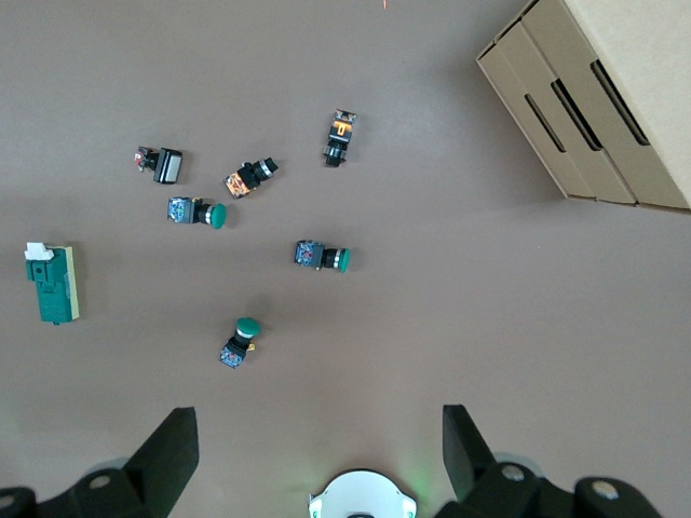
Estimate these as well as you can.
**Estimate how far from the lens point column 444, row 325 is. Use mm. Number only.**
668

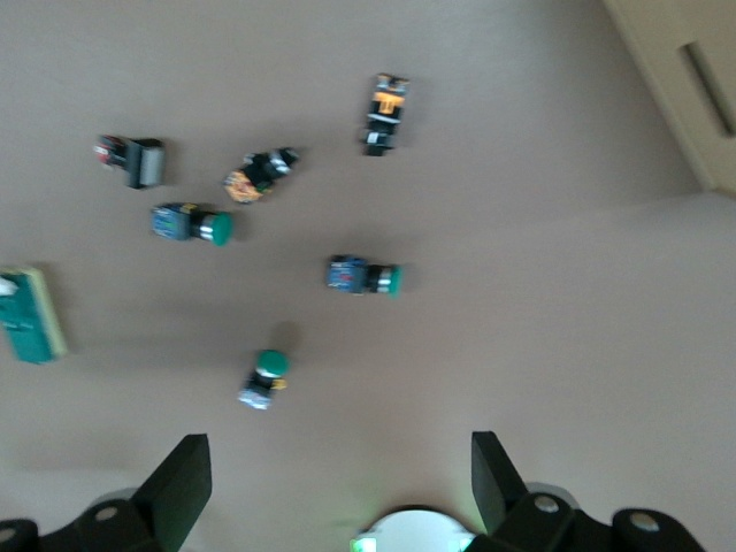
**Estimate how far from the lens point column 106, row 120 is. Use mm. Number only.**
467

